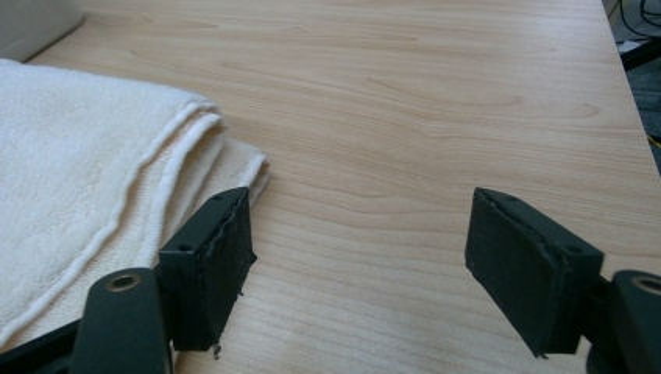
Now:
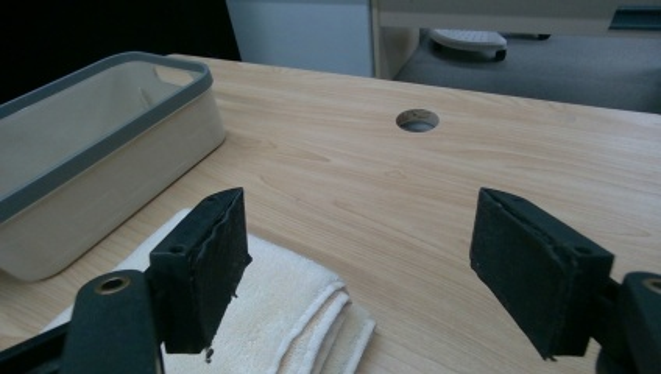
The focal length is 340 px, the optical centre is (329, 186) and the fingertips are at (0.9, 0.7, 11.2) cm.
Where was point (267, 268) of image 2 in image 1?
[109, 99]
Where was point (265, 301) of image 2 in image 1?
[107, 134]
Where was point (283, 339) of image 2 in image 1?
[131, 168]
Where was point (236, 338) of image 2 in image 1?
[69, 185]
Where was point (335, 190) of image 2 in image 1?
[224, 53]
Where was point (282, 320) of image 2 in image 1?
[130, 149]
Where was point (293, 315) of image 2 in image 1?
[144, 140]
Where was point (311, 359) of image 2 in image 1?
[168, 183]
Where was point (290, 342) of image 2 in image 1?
[140, 168]
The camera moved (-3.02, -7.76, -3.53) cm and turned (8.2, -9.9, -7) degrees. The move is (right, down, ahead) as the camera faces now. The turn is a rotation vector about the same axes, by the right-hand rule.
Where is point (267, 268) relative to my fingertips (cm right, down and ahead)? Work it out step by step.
Same point in image 1: (109, 99)
Lens distortion: small
Without the rotation = (109, 99) rotated by (-8.2, 9.9, 7) degrees = (197, 135)
Disparity in y = 135 - 268 = -133 px
Pixels from centre = 135 - 186 = -51 px
Depth = (focal length * move down - pixels from centre * move ahead) / disparity = (340 * (-7.76) - (-51) * (-3.53)) / (-133) = (-2638.4 - 180.03) / (-133) = -2818.43 / (-133) = 21.2 cm
Right of the camera = (x - centre x) * depth / focal length = (267 - 329) * 21.2 / 340 = -3.9 cm
Down from the camera = (y - centre y) * depth / focal length = (268 - 186) * 21.2 / 340 = 5.1 cm
Offset = (right, down, depth) - fingertips = (-3.9, 5.1, 21.2) - (0.9, 0.7, 11.2) = (-4.8, 4.4, 10.0) cm
Is that point where the fingertips would close? no
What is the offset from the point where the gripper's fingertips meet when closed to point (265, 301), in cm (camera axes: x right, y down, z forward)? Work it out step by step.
Same point in image 1: (107, 134)
Lens distortion: small
Without the rotation = (107, 134) rotated by (-8.2, 9.9, 7) degrees = (190, 165)
Disparity in y = 165 - 301 = -136 px
Pixels from centre = 165 - 186 = -21 px
Depth = (focal length * move down - pixels from centre * move ahead) / disparity = (340 * (-7.76) - (-21) * (-3.53)) / (-136) = (-2638.4 - 74.13) / (-136) = -2712.53 / (-136) = 19.9 cm
Right of the camera = (x - centre x) * depth / focal length = (265 - 329) * 19.9 / 340 = -3.7 cm
Down from the camera = (y - centre y) * depth / focal length = (301 - 186) * 19.9 / 340 = 6.7 cm
Offset = (right, down, depth) - fingertips = (-3.7, 6.7, 19.9) - (0.9, 0.7, 11.2) = (-4.6, 6.0, 8.7) cm
Is that point where the fingertips would close? no
